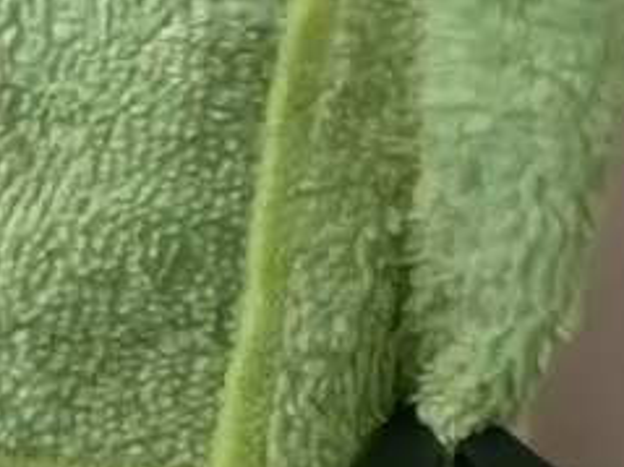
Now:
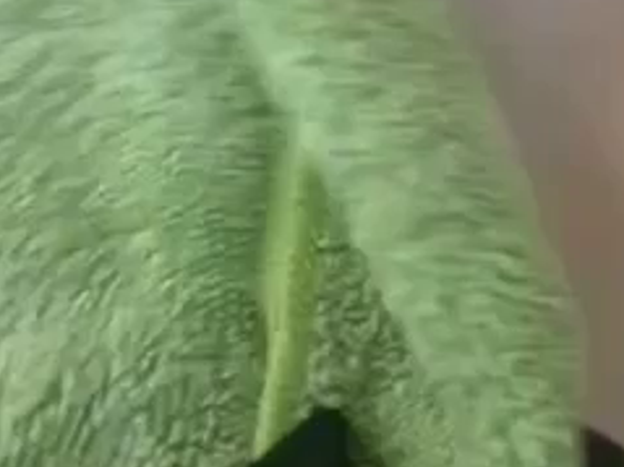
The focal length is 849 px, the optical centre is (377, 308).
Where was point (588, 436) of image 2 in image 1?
on the gripper
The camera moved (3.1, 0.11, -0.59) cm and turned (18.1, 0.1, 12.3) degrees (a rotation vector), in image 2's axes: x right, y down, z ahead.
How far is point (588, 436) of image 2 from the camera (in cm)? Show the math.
In image 1: it moves with the camera, so can't triangulate
Depth ≈ 9.8 cm
